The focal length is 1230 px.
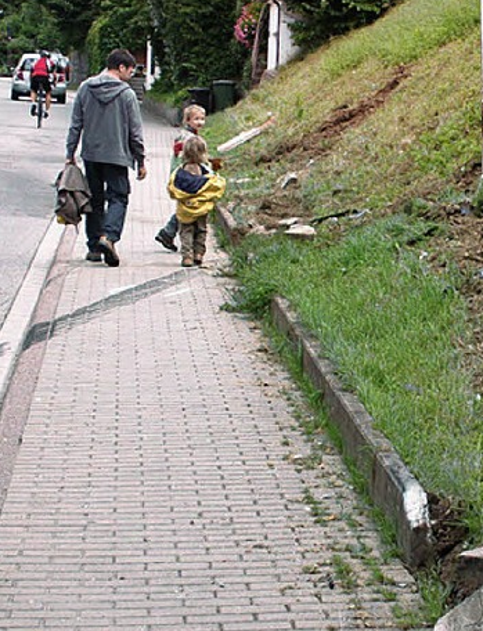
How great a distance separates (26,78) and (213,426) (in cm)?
4040

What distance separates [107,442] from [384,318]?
1928 millimetres

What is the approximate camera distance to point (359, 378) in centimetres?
639

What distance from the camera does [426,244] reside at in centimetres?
871

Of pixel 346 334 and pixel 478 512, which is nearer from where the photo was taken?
pixel 478 512

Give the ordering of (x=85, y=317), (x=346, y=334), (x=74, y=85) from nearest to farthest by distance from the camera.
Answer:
(x=346, y=334) < (x=85, y=317) < (x=74, y=85)

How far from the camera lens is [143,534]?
5192 millimetres

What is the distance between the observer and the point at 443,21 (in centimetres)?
1617

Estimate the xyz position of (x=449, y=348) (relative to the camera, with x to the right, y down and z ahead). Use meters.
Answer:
(1.13, 0.18, 6.70)

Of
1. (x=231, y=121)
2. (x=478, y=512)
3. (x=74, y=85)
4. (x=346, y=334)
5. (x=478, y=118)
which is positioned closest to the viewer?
(x=478, y=512)

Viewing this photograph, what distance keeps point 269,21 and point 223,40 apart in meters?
4.32

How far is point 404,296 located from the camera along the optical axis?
7694mm

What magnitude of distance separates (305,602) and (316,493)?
1150mm

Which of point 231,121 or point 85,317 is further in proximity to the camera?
point 231,121

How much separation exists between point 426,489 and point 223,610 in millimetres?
1029

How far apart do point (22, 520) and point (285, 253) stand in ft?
16.3

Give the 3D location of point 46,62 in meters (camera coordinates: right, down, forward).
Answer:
(-5.33, -6.90, 33.50)

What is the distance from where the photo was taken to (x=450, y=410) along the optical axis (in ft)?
19.0

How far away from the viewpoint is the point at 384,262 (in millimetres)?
8590

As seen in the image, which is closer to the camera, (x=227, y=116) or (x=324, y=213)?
(x=324, y=213)

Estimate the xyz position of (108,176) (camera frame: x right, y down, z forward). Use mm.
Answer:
(-1232, -1290, 11388)

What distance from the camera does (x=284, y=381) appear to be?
24.8 feet

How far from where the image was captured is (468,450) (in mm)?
5274
